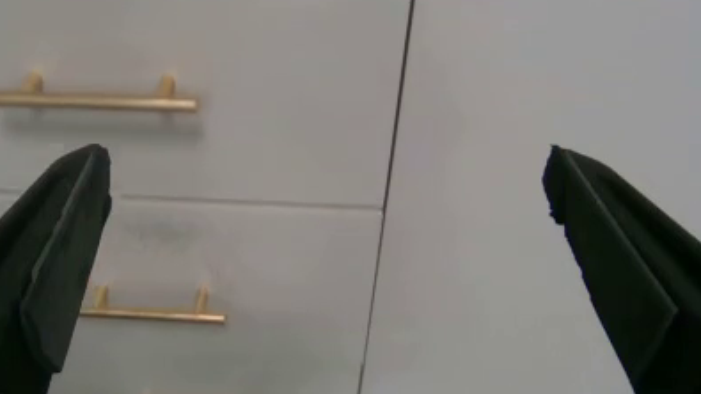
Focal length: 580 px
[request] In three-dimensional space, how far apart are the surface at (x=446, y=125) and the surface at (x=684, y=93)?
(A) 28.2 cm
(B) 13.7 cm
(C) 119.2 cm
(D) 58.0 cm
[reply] (B) 13.7 cm
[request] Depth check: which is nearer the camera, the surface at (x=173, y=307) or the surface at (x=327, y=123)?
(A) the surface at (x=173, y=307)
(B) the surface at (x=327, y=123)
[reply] (B) the surface at (x=327, y=123)
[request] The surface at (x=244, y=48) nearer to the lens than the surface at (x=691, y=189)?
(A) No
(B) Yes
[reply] (B) Yes
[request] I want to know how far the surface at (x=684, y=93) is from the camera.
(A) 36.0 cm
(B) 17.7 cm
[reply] (A) 36.0 cm
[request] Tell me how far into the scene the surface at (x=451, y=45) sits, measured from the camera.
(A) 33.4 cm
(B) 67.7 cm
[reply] (A) 33.4 cm
